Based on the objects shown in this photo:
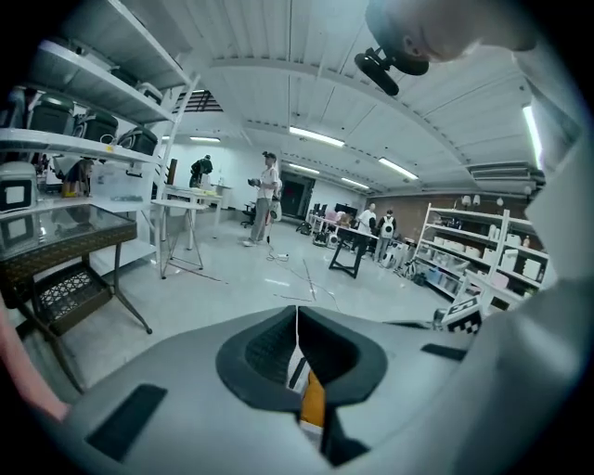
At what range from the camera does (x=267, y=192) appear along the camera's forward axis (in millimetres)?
2434

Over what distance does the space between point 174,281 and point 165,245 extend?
918 mm

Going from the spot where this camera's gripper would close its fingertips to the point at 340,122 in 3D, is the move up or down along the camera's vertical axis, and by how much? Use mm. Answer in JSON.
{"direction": "up", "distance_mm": 2561}

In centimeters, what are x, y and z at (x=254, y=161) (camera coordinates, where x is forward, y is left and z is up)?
(438.7, 143.3, 262.9)

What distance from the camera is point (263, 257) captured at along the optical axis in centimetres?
216.6

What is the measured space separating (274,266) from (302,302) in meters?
0.777

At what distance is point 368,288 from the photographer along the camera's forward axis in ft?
6.226

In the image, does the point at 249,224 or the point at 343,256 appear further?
the point at 249,224

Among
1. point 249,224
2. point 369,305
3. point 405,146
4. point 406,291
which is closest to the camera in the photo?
point 369,305

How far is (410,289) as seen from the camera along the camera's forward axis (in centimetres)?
214.5

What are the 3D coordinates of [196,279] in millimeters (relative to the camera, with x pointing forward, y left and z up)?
(1158, 967, -407)

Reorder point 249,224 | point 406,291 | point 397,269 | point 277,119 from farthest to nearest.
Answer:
point 249,224 > point 397,269 > point 277,119 > point 406,291

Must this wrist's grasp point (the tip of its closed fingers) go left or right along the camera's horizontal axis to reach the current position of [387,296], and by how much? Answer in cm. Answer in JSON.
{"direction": "right", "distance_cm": 133.3}

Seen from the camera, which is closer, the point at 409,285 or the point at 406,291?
the point at 406,291

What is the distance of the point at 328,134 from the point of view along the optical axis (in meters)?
3.084

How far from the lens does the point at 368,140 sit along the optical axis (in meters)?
2.776

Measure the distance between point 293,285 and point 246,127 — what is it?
161.82 inches

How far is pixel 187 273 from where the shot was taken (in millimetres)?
1197

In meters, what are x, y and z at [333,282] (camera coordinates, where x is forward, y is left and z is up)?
(1.893, -0.528, -0.634)

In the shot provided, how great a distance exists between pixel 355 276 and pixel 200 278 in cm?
218.6

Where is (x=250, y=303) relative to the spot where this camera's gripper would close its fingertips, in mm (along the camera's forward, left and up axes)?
(991, 402, -513)

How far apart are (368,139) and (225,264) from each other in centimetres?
391.0

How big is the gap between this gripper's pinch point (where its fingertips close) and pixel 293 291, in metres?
1.443

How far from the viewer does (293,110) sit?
240.5 cm

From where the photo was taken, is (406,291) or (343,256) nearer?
(406,291)

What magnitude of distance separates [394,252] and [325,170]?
11.990 ft

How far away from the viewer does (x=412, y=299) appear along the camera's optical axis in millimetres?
1772
